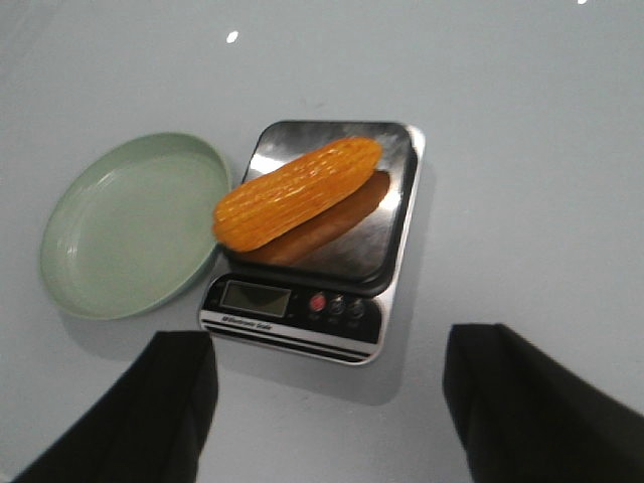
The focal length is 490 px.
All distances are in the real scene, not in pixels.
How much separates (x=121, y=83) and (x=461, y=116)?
41.6cm

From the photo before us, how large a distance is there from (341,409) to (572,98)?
0.991 ft

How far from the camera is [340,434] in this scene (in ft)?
1.086

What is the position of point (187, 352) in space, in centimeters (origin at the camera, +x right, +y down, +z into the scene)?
(-2.7, 2.5, 10.2)

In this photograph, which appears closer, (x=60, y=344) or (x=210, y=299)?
(x=210, y=299)

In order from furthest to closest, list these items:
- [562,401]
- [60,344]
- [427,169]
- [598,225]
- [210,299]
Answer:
[60,344] → [427,169] → [210,299] → [598,225] → [562,401]

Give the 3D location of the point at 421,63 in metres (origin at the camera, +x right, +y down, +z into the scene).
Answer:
(0.097, -0.157, 0.471)

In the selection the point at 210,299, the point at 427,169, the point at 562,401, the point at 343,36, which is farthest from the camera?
the point at 343,36

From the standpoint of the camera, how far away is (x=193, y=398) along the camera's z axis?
92 millimetres

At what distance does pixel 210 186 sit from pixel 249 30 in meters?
0.229

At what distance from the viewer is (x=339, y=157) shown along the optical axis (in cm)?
35.0

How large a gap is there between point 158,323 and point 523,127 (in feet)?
1.119

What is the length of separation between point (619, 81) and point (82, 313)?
472 millimetres

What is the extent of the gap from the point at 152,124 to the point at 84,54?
0.212m

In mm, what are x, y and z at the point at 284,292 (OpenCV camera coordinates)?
(-26, 46, 366)

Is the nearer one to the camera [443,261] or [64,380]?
[443,261]

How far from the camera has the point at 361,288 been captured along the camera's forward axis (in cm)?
34.6

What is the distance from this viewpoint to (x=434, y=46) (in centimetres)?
47.8

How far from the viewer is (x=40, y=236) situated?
1.700 ft

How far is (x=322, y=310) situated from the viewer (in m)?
0.349

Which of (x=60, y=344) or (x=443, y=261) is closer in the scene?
(x=443, y=261)

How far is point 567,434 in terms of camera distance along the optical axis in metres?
0.079

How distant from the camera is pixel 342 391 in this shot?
343 mm
